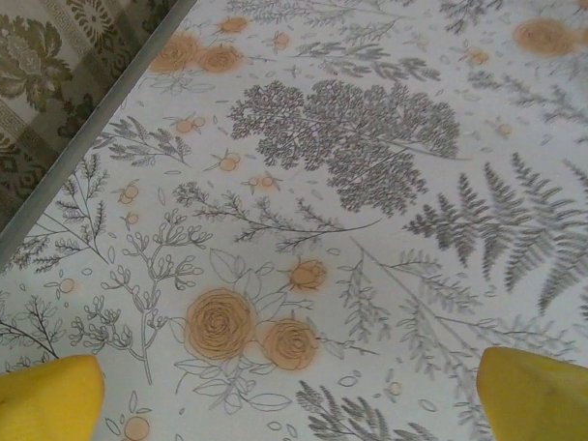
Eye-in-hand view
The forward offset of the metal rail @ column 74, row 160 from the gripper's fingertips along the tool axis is 8 inches.
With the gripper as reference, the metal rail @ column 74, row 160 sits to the left.
